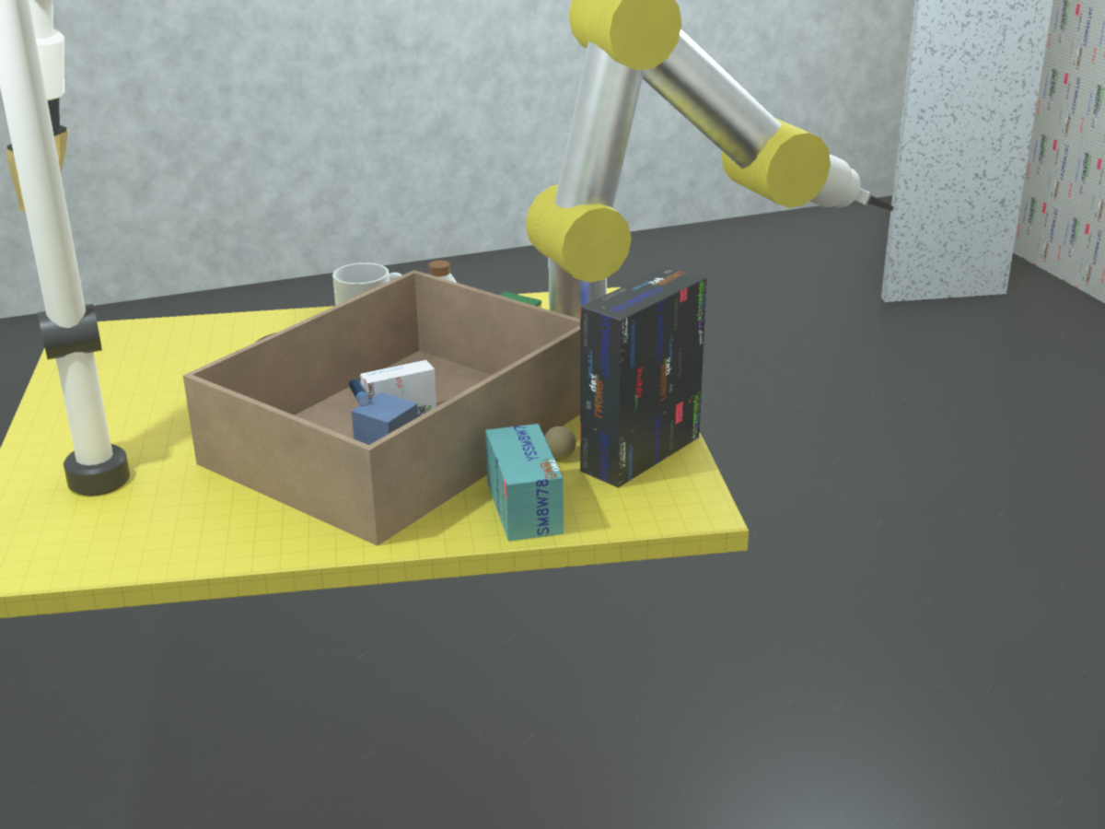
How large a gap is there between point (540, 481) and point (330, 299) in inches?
119.49

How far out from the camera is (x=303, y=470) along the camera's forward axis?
1.50m

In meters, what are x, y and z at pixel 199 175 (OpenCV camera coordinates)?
(-1.117, -0.756, 4.278)

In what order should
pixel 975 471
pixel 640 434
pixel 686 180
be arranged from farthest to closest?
pixel 686 180
pixel 975 471
pixel 640 434

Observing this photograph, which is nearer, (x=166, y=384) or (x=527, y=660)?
(x=166, y=384)

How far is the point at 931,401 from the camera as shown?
3.71 m

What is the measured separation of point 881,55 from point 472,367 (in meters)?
3.56

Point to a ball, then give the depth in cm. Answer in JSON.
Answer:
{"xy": [561, 442], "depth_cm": 161.1}

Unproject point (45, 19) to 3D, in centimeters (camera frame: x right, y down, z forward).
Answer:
(-63.7, -49.6, 170.0)

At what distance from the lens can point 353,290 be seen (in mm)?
1868

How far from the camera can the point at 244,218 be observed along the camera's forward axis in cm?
439.0

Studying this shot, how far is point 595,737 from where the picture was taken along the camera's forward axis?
99.62 inches

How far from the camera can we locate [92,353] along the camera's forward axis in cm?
152.0

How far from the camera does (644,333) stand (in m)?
1.51

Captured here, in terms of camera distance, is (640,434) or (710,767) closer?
(640,434)

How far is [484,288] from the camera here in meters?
4.44

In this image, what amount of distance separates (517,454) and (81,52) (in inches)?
120.26

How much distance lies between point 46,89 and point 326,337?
47.8 cm
